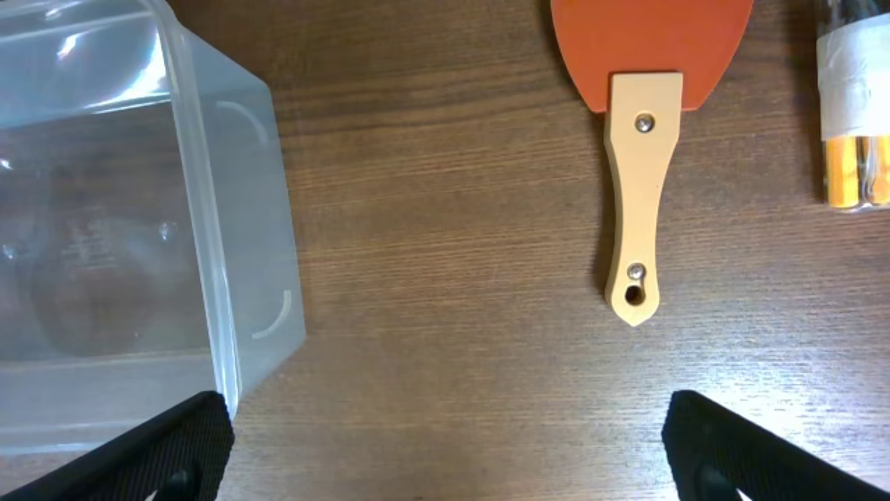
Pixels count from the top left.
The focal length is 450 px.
Horizontally, the container at (153, 304) is offset from the gripper to the left.
Only counting the approach direction, the container at (153, 304) is forward of the fingertip plane by 18 cm.
